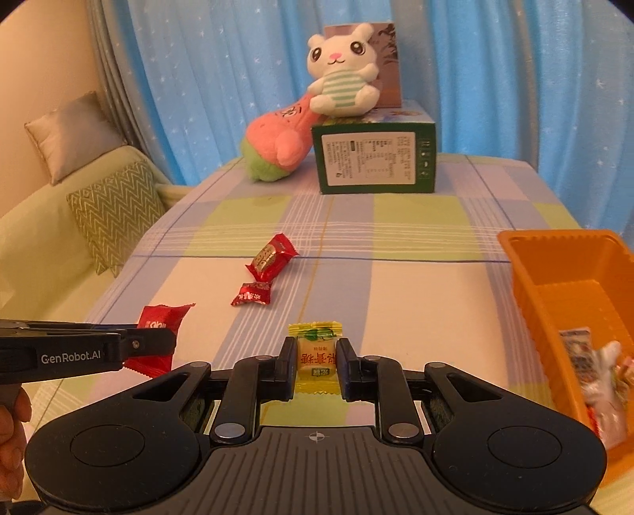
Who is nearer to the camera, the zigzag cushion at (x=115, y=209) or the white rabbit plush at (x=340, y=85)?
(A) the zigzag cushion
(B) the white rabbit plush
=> B
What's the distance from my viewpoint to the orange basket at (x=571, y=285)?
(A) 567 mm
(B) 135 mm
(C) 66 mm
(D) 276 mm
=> D
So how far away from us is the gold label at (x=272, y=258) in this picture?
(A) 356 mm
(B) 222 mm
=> A
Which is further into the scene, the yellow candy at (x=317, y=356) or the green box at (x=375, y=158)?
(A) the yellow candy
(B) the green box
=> B
